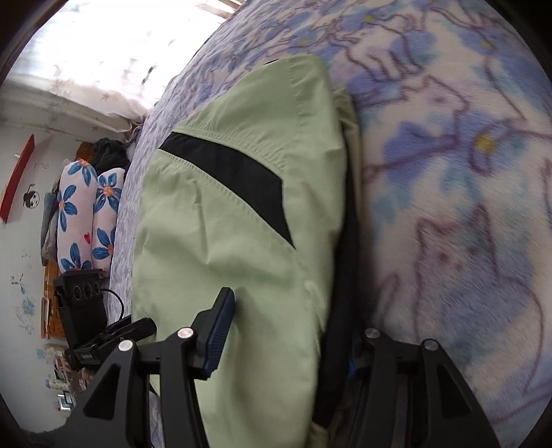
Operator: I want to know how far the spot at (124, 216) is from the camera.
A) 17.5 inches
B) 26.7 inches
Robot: B
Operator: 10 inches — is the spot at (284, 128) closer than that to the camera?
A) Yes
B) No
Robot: A
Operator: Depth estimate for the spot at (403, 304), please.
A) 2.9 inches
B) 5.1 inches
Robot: A
